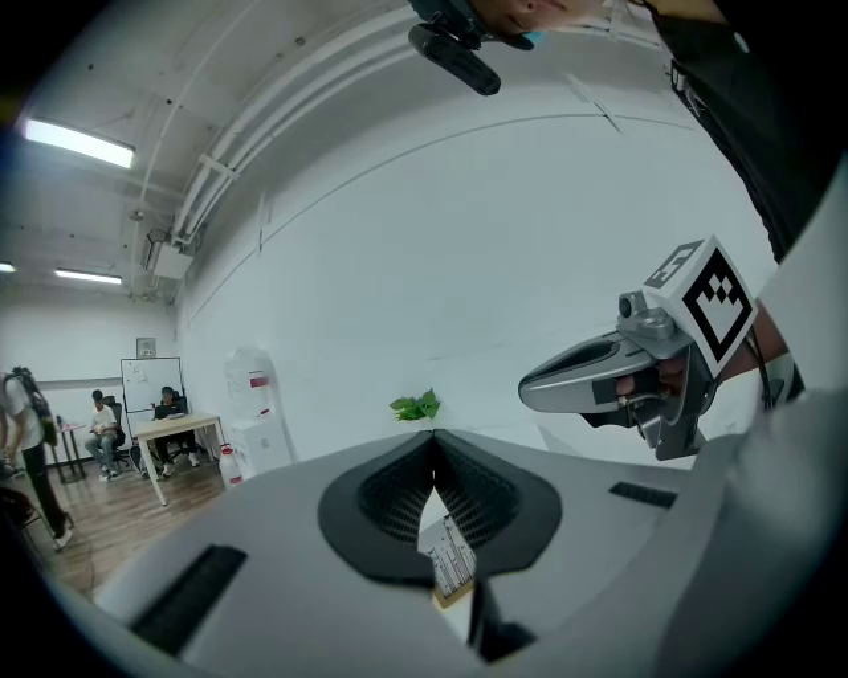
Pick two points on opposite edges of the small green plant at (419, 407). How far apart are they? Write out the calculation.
True size: about 16.9 cm
Endpoints: (395, 414), (438, 402)
Apparent size = sqrt((438 - 395)^2 + (414 - 402)^2) = 45 px
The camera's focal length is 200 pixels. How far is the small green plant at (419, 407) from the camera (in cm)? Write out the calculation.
Distance = focal length * true size / apparent size = 200 * 16.9 / 45 = 75.1 cm
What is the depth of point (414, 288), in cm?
79.2
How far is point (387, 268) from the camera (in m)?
0.827
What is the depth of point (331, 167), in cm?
96.0
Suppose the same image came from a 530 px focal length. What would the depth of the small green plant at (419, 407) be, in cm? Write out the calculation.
Distance = focal length * true size / apparent size = 530 * 16.9 / 45 = 199.0 cm
